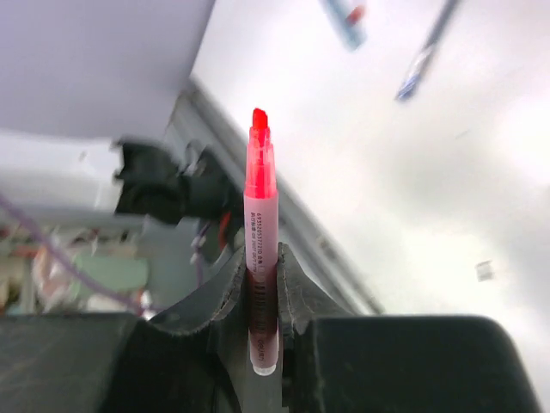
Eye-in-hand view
Out of pixel x=178, y=24 and the bare-tipped pink pen located at x=260, y=194, closest to the camera is the bare-tipped pink pen located at x=260, y=194.
Pixel x=54, y=355 sits 3.2cm from the camera.
Depth comparison of pixel x=389, y=217 and pixel x=85, y=130: the farther is pixel x=85, y=130.
Comparing pixel x=421, y=275 with pixel x=370, y=68, the nearer to the camera is pixel x=421, y=275.
Pixel x=317, y=299 is at a depth of 8.6cm.
Between pixel x=370, y=68 and pixel x=54, y=355, the distance is 31.4cm.
